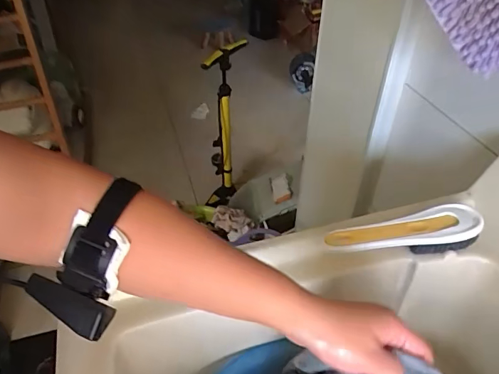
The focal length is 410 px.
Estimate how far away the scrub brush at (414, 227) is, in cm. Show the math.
Edge pixels: (327, 245), (484, 219)
True size parallel to the image plane ≈ 19.1 cm
Apparent size = sqrt((484 - 327)^2 + (245 - 219)^2) = 159 px
Depth = focal length * true size / apparent size = 410 * 19.1 / 159 = 49.3 cm
